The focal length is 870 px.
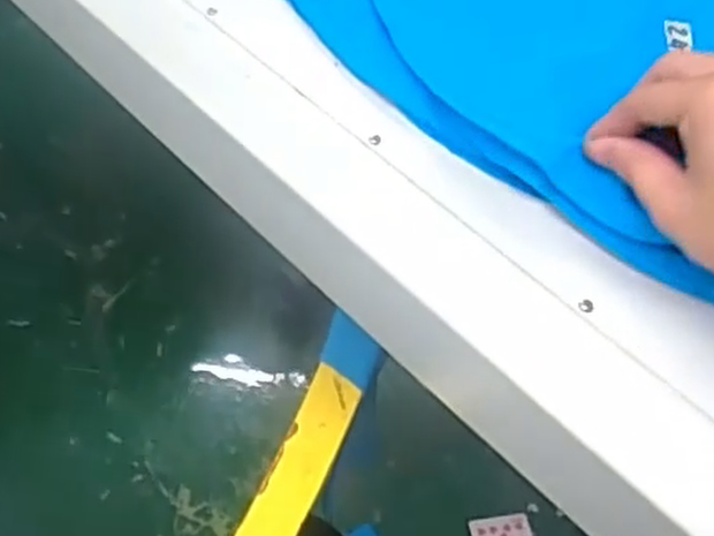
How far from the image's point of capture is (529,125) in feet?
1.526

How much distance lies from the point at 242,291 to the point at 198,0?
1.122m

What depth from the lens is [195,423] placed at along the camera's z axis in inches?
59.27

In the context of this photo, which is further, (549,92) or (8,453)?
(8,453)

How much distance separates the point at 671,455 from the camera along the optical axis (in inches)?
16.38

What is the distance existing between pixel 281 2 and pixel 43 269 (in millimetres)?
1273

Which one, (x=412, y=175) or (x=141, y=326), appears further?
(x=141, y=326)

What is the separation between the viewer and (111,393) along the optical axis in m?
1.540

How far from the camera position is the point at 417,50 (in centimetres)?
50.5

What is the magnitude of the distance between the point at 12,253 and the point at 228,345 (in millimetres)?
490

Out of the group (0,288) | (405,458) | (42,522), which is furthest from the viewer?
(0,288)

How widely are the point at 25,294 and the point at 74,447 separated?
1.162ft

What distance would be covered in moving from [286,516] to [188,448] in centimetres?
85.2

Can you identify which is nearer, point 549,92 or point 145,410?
point 549,92

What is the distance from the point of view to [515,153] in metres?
0.461

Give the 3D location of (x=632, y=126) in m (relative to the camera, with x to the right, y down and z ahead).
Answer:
(0.124, -0.065, 0.421)

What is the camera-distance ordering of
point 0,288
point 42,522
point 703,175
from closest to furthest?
point 703,175 → point 42,522 → point 0,288

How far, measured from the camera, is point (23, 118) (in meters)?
1.877

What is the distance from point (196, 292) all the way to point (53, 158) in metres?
0.482

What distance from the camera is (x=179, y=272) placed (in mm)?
1666

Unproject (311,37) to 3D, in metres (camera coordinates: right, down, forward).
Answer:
(-0.028, -0.140, 0.528)

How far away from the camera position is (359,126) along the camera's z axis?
0.494m

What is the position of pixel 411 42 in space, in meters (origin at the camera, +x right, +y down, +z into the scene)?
(0.030, -0.130, 0.509)
